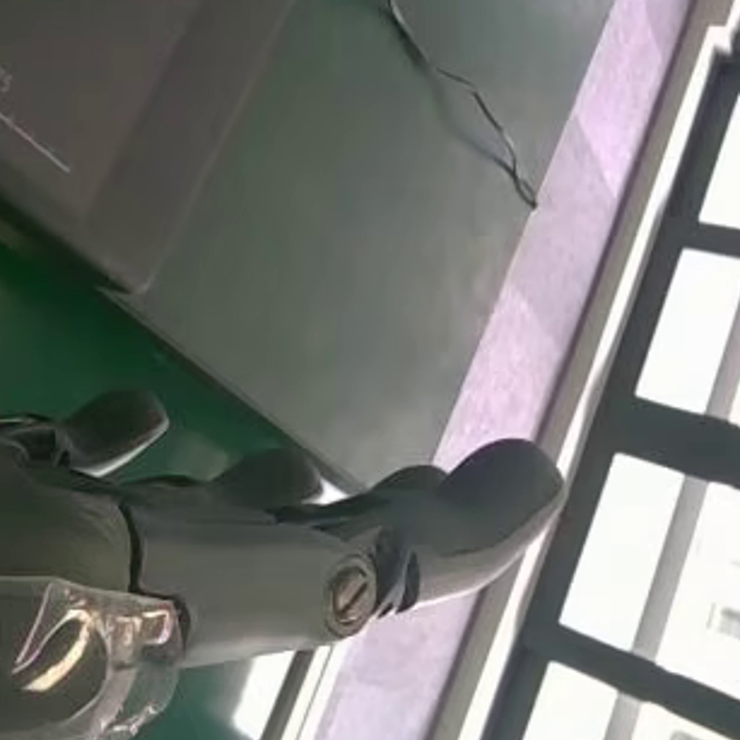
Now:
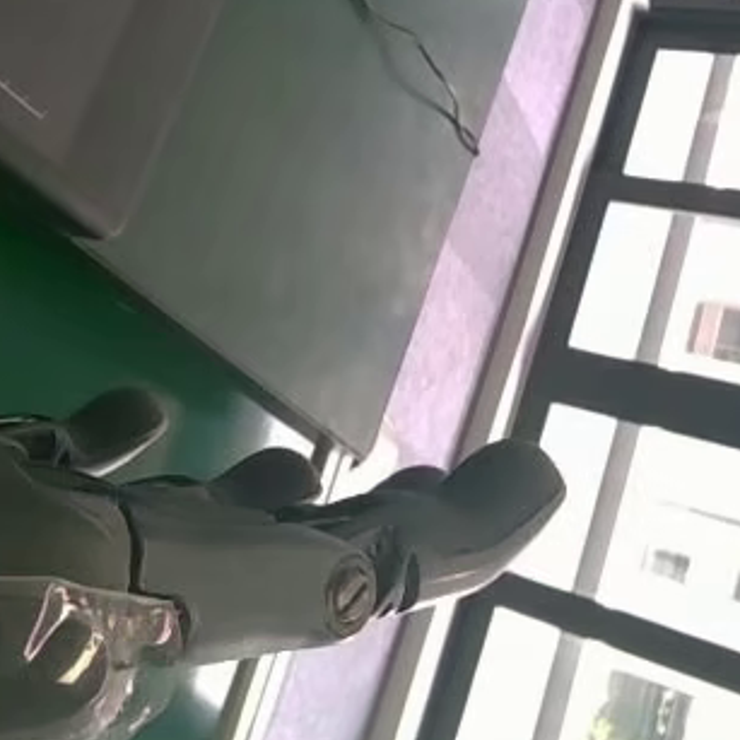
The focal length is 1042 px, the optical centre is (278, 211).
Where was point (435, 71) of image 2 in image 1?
[492, 121]
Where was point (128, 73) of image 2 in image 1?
[163, 126]
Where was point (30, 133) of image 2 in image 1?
[56, 187]
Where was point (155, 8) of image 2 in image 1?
[193, 60]
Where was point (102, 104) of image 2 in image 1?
[133, 157]
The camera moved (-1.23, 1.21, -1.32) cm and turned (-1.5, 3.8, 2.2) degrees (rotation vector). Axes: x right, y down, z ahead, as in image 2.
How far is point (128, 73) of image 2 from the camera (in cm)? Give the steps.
Match in image 1: (163, 126)
Lens distortion: small
Corrected for the turn = (163, 126) rotated by (1.5, -3.8, -2.2) degrees = (88, 103)
Shift in x = 88 - 128 = -40 px
Pixels from centre = 88 - 278 = -190 px
Depth = (focal length * move right - pixels from centre * move ahead) / shift = (1042 * (-1.23) - (-190) * (-1.32)) / (-40) = (-1281.66 - 250.8) / (-40) = -1532.46 / (-40) = 38.3 cm
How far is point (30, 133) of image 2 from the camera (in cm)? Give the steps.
Match in image 1: (56, 187)
Lens distortion: small
Corrected for the turn = (56, 187) rotated by (1.5, -3.8, -2.2) degrees = (-19, 169)
Shift in x = -19 - 30 = -49 px
Pixels from centre = -19 - 278 = -297 px
Depth = (focal length * move right - pixels from centre * move ahead) / shift = (1042 * (-1.23) - (-297) * (-1.32)) / (-49) = (-1281.66 - 392.04) / (-49) = -1673.7 / (-49) = 34.2 cm
